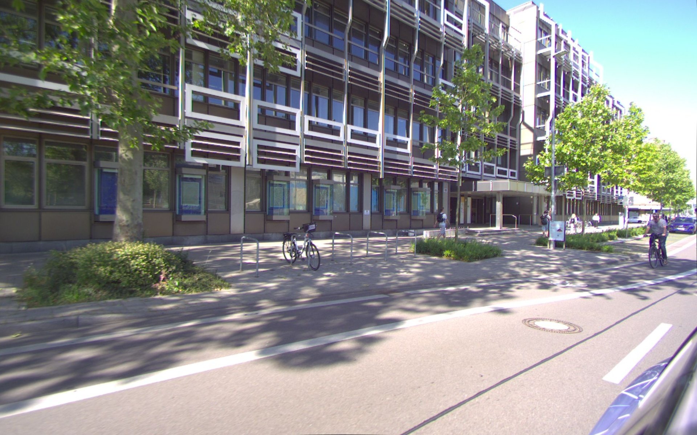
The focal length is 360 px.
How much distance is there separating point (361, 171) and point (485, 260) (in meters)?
9.35

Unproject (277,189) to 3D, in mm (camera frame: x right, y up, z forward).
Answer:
(-2973, 1054, 16219)

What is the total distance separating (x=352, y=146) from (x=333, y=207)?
10.3 feet

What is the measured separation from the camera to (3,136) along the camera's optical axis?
10761mm

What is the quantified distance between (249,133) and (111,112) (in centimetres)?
833

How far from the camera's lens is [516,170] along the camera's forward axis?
116 ft

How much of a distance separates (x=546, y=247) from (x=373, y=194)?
9.80 m

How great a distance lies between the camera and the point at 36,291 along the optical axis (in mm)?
6009

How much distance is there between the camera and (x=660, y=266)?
457 inches

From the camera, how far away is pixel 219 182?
622 inches

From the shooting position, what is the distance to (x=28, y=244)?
10.8 m

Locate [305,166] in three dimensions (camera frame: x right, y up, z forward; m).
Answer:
(-1.84, 2.16, 17.28)

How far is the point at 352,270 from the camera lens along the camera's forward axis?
9411 millimetres

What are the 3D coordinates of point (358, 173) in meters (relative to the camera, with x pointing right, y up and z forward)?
(0.83, 2.09, 19.83)

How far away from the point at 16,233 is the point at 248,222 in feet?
24.0

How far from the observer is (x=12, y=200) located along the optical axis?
10662 mm

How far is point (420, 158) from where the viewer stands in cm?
2106

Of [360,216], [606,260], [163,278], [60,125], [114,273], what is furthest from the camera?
[360,216]

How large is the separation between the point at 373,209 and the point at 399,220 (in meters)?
2.20

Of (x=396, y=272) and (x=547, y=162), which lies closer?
(x=396, y=272)

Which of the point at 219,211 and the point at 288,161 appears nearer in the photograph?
the point at 219,211

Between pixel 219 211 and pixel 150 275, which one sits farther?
pixel 219 211

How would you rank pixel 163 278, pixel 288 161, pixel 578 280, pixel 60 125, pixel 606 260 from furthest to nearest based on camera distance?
pixel 288 161 → pixel 606 260 → pixel 60 125 → pixel 578 280 → pixel 163 278
